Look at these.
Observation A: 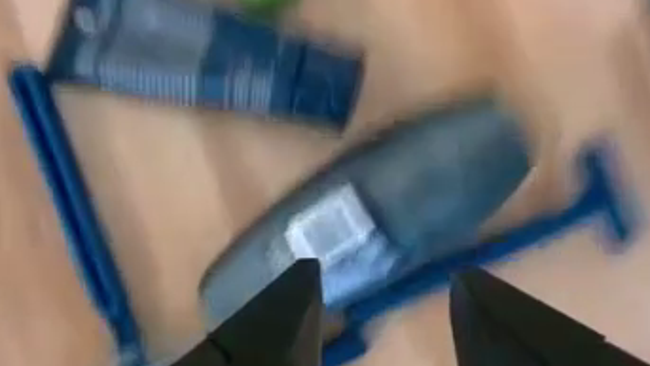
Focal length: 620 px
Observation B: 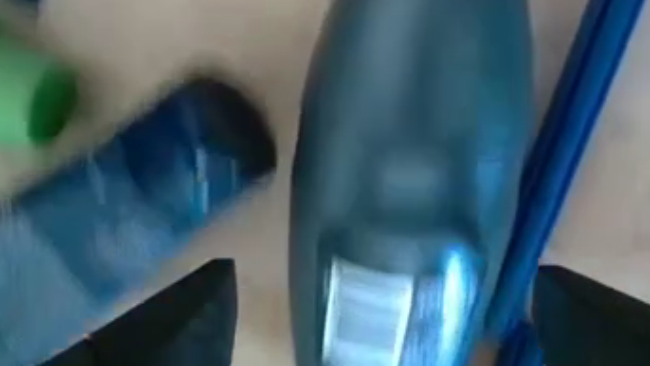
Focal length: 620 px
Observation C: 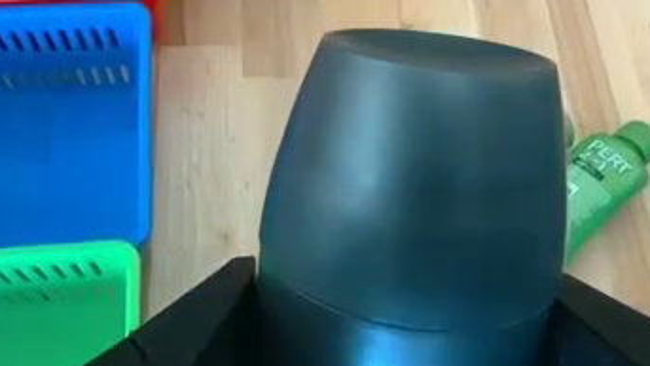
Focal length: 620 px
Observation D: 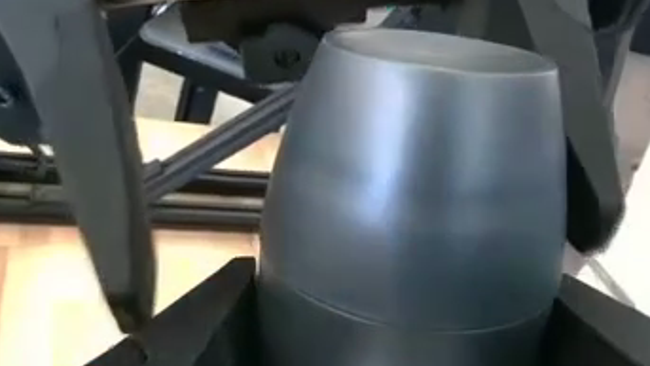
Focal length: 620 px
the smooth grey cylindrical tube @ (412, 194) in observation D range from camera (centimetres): 7.5
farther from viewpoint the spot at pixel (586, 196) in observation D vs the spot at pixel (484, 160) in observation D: spot at pixel (586, 196) in observation D
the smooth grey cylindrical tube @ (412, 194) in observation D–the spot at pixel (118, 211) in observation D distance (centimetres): 4.0
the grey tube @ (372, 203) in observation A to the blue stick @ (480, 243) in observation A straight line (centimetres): 5.6
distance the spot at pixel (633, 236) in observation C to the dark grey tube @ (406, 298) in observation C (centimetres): 27.5
